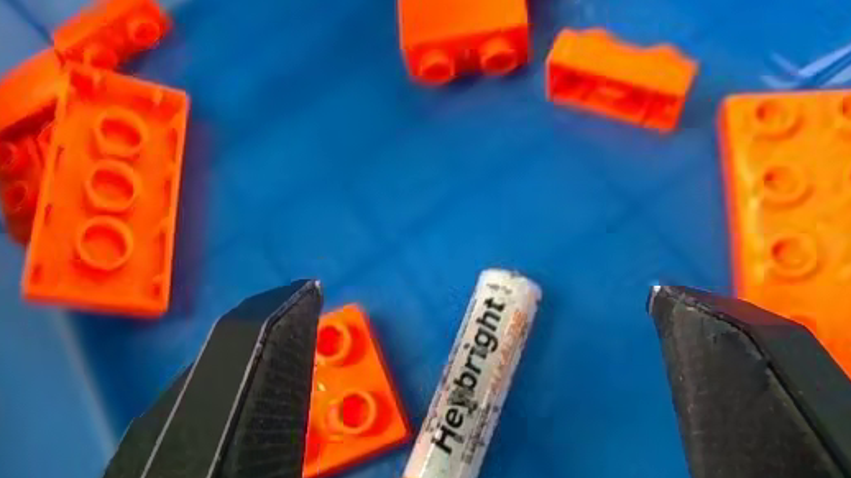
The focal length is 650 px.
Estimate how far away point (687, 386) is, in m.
0.09
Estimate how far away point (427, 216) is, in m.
0.16
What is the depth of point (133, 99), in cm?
17.5
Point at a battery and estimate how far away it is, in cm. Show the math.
Pixel: (441, 472)
Opposite edges: (442, 375), (503, 398)
Apparent span = sqrt((503 - 442)**2 + (398 - 375)**2) = 65 px
Actual span ~ 1.3 cm
Distance = focal length * actual span / apparent span = 650 * 1.3 / 65 = 13.0 cm
